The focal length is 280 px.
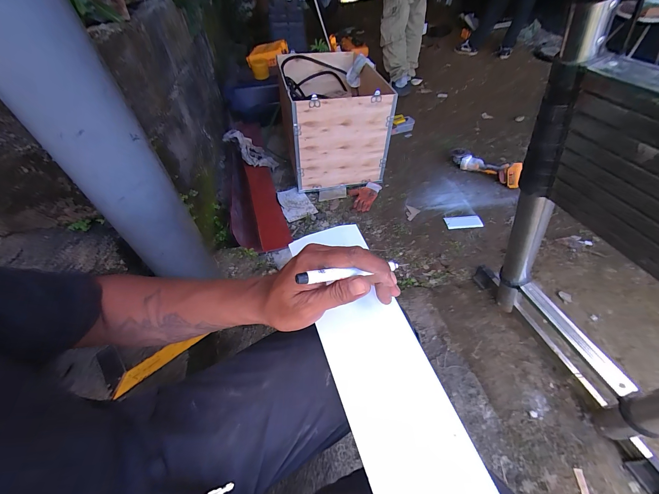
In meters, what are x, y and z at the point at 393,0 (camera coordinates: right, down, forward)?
(0.416, -1.604, 1.808)

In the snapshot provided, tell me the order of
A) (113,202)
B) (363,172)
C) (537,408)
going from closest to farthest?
(113,202)
(537,408)
(363,172)

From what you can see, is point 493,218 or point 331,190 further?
point 331,190

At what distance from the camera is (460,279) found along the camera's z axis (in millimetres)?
1076

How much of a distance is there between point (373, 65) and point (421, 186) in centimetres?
70.1

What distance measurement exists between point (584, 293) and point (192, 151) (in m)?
1.529

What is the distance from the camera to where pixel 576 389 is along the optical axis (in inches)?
31.10

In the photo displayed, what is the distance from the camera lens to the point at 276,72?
6.299ft

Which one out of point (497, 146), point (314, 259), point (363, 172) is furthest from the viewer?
point (497, 146)

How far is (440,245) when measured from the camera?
1202mm

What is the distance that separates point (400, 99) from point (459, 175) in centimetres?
82.9

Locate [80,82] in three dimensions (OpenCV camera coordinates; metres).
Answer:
(-0.390, -0.258, 0.435)

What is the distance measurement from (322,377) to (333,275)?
0.422 feet

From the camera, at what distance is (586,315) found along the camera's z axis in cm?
94.3

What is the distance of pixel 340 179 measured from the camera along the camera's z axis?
57.89 inches

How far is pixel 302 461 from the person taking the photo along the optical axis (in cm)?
32.9

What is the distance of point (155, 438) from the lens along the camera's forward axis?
0.307 meters

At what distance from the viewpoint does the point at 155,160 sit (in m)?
0.582

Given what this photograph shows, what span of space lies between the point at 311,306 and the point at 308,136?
1.139m

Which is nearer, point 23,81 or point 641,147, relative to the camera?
point 641,147

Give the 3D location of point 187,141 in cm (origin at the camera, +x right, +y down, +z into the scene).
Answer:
(-51.9, -38.4, 101.3)

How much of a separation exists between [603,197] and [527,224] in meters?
0.190

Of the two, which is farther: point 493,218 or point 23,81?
point 493,218
